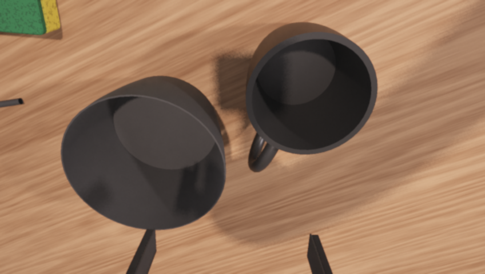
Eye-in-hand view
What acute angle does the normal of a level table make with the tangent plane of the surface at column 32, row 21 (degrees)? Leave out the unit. 90
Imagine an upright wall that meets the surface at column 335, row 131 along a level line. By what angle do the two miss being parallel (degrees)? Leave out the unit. 1
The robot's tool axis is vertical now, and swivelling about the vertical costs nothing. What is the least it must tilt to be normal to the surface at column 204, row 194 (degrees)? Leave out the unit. 82
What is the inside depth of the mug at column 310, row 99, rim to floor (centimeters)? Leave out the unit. 6.5
